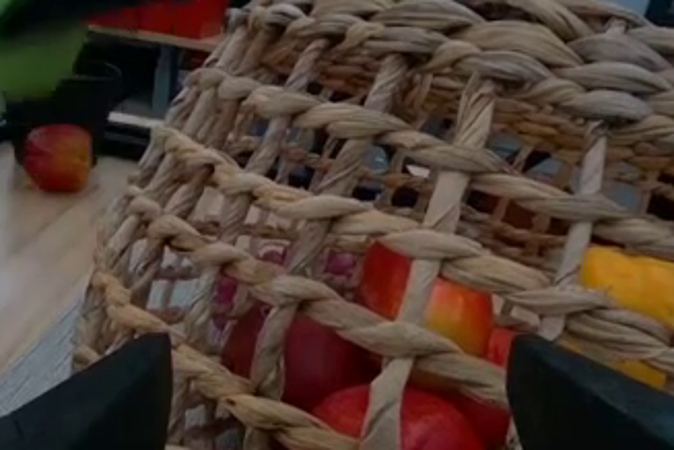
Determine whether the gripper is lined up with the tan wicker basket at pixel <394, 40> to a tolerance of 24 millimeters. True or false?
false

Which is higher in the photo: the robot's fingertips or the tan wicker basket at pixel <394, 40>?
the tan wicker basket at pixel <394, 40>

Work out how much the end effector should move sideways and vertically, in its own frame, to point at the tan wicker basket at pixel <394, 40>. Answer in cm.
1 centimeter right, 5 centimeters up

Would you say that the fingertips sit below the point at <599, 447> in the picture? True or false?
false

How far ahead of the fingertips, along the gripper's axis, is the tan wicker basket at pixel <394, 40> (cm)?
7 centimeters

